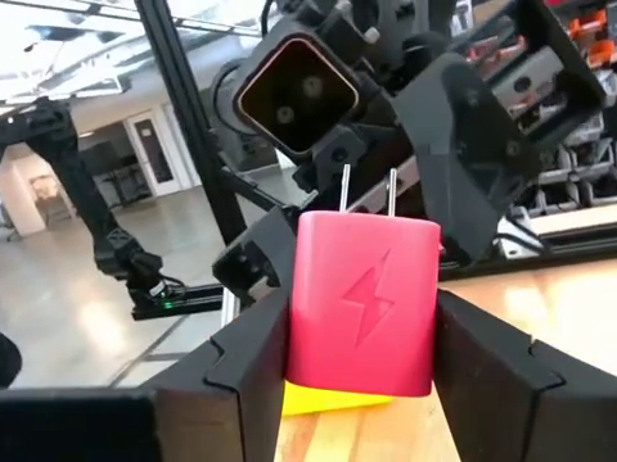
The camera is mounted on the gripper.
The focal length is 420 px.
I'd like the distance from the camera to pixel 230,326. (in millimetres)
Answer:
80 millimetres.
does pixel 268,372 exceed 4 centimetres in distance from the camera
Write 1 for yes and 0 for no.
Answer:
1
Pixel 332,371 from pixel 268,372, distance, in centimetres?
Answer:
1.6 centimetres.
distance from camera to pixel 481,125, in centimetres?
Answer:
14.8 centimetres.
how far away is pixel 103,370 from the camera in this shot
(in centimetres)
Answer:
265.7 centimetres.
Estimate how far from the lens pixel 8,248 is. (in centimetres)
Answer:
504.4 centimetres.
